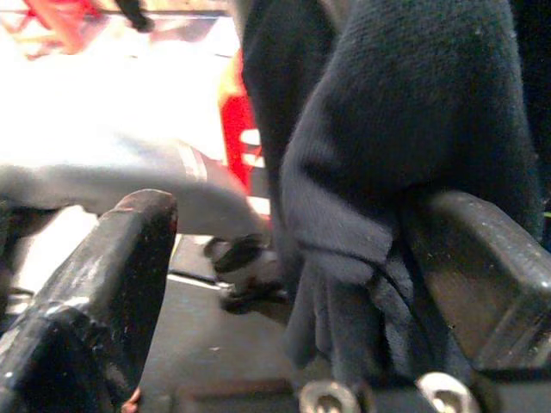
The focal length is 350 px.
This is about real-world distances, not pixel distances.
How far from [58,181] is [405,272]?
0.258 m

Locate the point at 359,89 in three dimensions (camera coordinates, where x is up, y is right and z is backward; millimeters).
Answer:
(26, 19, -78)

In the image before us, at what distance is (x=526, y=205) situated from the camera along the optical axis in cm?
8.8

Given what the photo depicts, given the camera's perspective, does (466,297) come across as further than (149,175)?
No

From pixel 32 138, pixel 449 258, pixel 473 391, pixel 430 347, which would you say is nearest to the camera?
pixel 473 391

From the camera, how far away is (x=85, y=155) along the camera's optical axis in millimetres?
263

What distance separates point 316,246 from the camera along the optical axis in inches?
3.84

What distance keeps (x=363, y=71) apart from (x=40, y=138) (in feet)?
0.880

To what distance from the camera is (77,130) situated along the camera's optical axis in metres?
0.271

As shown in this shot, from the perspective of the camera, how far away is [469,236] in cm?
7.0

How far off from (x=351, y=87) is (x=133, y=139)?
246 mm

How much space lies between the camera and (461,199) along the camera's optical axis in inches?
3.06

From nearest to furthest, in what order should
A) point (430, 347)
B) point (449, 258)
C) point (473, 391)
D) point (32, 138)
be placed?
point (473, 391)
point (449, 258)
point (430, 347)
point (32, 138)

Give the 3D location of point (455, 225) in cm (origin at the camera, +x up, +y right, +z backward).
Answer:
(-0.5, 3.8, -7.5)

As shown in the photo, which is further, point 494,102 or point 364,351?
point 364,351

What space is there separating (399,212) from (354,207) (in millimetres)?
13

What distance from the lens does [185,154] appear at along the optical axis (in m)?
0.315

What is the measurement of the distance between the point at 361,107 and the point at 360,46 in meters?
0.014

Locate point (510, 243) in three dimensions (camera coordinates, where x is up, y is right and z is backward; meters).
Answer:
(-0.007, 0.043, -0.064)

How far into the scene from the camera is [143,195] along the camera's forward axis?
0.084 meters

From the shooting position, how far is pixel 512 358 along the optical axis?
0.065 meters

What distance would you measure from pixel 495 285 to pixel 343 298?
1.94 inches

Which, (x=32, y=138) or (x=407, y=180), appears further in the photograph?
(x=32, y=138)
